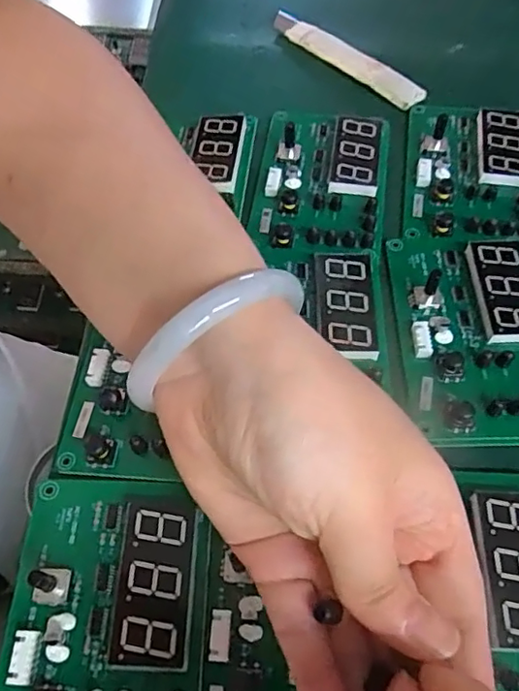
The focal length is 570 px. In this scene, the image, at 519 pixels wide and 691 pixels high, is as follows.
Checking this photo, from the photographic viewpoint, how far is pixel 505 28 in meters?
0.458

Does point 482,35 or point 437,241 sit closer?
point 437,241

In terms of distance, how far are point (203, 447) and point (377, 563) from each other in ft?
0.197

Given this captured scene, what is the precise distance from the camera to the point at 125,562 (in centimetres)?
22.2

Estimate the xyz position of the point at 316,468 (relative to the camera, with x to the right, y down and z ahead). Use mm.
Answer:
(15, 32, 149)

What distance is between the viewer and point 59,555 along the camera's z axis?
0.761ft

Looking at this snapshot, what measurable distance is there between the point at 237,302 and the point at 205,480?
59 mm

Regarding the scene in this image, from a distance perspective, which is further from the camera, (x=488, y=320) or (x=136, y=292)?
(x=488, y=320)

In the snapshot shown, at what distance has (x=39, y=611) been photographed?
0.722 ft

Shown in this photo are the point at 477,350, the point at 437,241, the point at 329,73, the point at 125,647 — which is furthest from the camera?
the point at 329,73

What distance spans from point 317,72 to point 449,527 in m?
0.355

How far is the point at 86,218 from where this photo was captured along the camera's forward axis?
20.1 cm

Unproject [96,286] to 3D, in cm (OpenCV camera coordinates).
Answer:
(-5.8, -2.1, 20.1)

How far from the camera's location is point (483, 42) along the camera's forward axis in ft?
1.471

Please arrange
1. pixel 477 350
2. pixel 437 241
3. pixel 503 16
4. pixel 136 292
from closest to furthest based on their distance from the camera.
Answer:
pixel 136 292, pixel 477 350, pixel 437 241, pixel 503 16

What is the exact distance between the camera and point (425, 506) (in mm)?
170

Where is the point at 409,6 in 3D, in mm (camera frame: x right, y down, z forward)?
(125, -282, 481)

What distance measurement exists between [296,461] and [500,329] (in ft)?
0.588

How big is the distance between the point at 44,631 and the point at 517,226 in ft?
1.022

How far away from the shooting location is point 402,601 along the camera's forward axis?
16.4 cm

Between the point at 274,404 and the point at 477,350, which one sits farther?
the point at 477,350

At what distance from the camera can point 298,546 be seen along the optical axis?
17.9 cm

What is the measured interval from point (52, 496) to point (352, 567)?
5.66 inches
